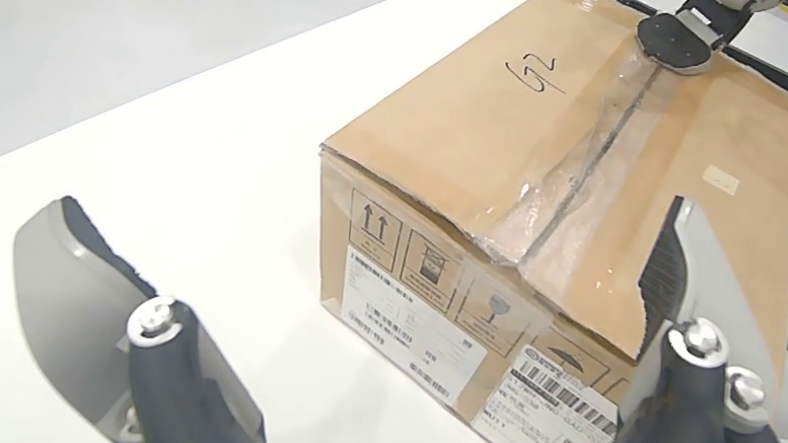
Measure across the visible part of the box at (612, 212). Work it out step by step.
True span ≈ 36.0 cm
Edges: (396, 362), (786, 93)
Span in pixels = √((786 − 396)² + (362 − 93)²) = 474 px
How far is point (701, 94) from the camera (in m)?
0.346
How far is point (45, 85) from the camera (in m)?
1.355
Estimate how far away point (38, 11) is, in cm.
158.4
